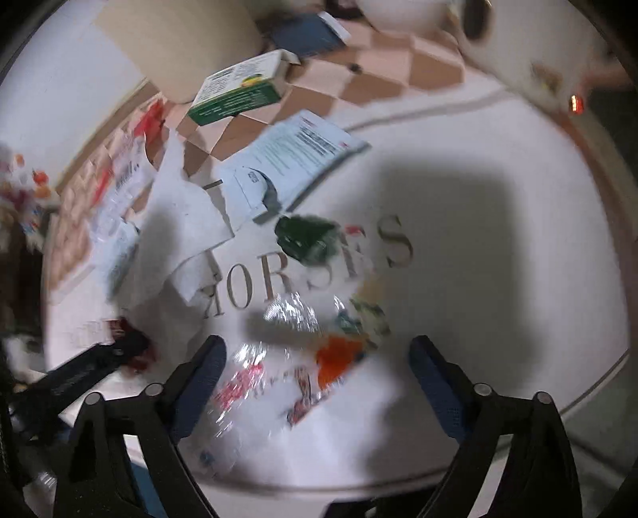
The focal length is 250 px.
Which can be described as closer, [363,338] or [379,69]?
[363,338]

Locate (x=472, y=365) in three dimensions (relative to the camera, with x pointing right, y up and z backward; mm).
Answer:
(82, -49, -105)

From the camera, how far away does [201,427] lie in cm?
13.8

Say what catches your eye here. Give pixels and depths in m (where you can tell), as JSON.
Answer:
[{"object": "cream holder", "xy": [180, 40]}, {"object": "dark green wrapper", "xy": [307, 239], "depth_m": 0.144}, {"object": "crinkled clear wrapper", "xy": [279, 379]}, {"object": "green box", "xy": [239, 96], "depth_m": 0.173}]

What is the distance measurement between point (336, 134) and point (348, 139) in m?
0.010

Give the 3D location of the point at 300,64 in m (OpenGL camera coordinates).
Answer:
(-0.017, 0.215, -0.188)

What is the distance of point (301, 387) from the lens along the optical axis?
0.418 ft

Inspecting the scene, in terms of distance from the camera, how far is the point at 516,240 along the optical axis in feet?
0.357

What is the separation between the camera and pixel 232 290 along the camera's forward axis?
151 mm

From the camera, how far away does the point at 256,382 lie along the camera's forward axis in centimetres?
13.5

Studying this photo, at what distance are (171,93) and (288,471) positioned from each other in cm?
40.6

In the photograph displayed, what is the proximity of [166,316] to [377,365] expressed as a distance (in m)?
0.156

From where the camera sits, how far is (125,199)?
0.220 m

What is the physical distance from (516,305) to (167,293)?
0.780 ft

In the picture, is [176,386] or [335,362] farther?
[335,362]

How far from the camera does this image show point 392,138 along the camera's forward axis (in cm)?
14.2

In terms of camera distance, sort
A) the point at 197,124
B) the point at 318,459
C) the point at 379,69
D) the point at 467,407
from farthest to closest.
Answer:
the point at 197,124
the point at 379,69
the point at 318,459
the point at 467,407

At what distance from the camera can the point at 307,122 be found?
6.48 inches
